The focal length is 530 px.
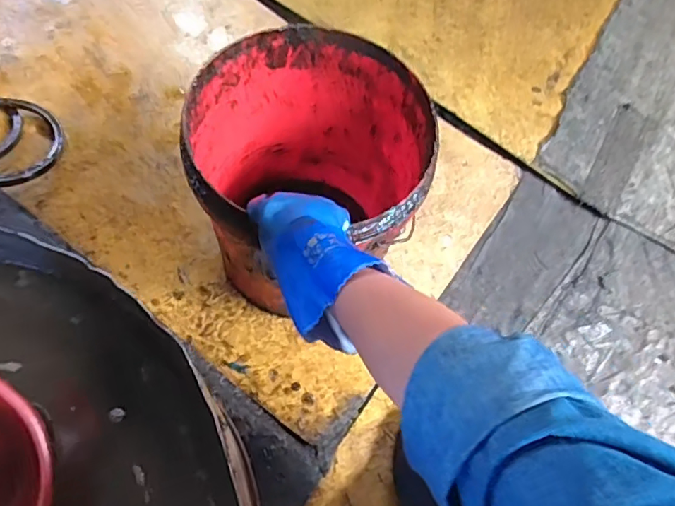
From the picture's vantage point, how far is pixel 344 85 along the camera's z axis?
2.526ft

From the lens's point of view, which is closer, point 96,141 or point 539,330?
point 539,330

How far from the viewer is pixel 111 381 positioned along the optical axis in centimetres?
48.0

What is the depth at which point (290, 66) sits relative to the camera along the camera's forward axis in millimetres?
744

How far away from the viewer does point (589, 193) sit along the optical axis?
98.6 centimetres

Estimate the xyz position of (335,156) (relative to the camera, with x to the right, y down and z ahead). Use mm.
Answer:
(-4, -162, 888)

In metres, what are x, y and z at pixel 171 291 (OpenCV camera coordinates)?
(-0.267, 0.062, 0.851)

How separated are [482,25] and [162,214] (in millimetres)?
810

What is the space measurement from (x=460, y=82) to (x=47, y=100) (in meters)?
0.81

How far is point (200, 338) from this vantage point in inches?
31.93

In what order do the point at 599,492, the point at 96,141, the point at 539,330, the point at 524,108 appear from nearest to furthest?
the point at 599,492 < the point at 539,330 < the point at 96,141 < the point at 524,108

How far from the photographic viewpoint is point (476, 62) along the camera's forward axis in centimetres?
112.8

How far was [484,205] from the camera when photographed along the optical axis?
976 mm

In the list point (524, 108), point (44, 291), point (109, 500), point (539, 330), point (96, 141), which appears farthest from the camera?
point (524, 108)

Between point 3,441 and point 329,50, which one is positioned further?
point 329,50

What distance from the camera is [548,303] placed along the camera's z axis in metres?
0.90

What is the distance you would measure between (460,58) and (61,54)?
81.7 centimetres

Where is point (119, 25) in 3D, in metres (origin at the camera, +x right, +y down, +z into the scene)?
(-0.457, -0.477, 1.111)

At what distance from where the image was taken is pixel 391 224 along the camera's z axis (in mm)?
601

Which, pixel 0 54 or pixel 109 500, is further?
pixel 0 54

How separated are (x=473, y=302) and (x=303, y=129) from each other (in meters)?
0.40

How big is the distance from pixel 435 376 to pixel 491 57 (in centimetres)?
101.0

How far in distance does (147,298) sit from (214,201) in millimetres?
324
